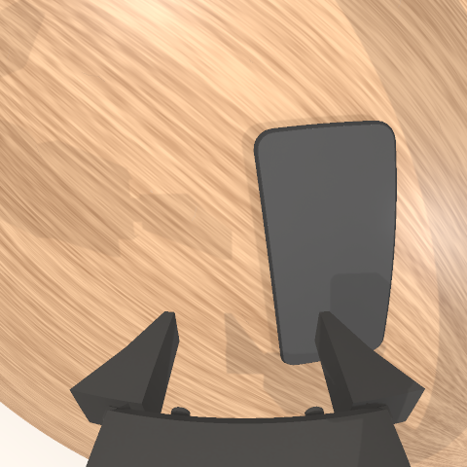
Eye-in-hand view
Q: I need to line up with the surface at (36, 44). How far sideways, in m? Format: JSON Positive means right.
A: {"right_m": -0.124}
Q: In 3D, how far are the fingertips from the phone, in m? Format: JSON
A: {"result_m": 0.065}
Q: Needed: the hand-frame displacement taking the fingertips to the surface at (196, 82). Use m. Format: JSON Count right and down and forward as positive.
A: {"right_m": -0.024, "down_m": -0.104, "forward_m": 0.047}
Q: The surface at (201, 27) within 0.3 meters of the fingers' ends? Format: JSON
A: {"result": true}
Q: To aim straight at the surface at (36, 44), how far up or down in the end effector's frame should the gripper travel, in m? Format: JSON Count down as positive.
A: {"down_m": -0.145}
